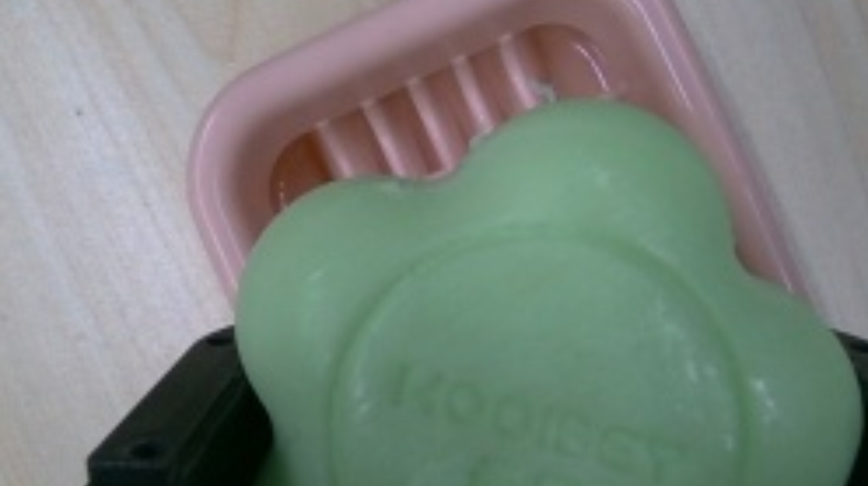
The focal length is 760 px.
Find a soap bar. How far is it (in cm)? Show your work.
Pixel: (561, 400)
Edges: (279, 430), (859, 400)
Apparent span = sqrt((859 - 279)**2 + (430 - 400)**2) = 581 px
Physical span ~ 5.5 cm
Depth = focal length * physical span / apparent span = 760 * 5.5 / 581 = 7.2 cm
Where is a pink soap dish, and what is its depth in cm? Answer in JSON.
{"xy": [551, 22], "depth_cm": 12.5}
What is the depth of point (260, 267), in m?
0.074
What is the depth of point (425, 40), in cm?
12.2
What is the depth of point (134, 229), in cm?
15.8
